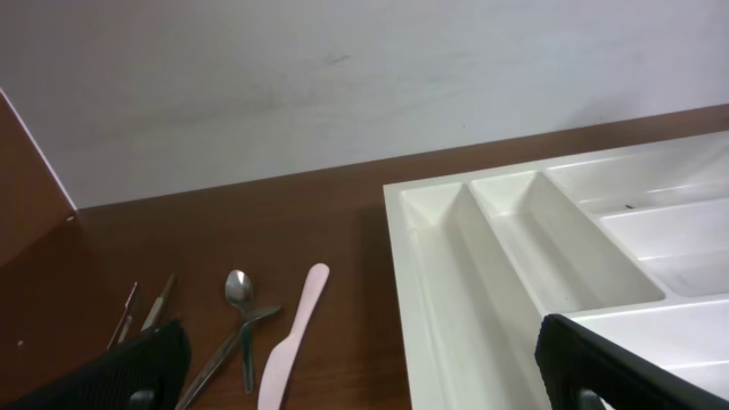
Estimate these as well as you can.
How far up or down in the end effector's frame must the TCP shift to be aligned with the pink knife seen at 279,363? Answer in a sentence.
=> In the gripper's frame, the vertical correction needed to align with the pink knife seen at 279,363 is 17.6 cm down.
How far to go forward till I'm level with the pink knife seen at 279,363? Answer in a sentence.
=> The remaining forward travel before the fingers are even with the pink knife seen at 279,363 is 14.3 cm.
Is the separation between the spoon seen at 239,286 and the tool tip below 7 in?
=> No
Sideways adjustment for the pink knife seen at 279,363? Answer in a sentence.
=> The horizontal offset in the image from the tool tip to the pink knife seen at 279,363 is 7.1 cm left.
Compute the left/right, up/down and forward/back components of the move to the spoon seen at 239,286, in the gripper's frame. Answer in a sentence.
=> The TCP reaches the spoon seen at 239,286 after a tool-frame translation of 12.7 cm left, 16.3 cm down and 22.5 cm forward.
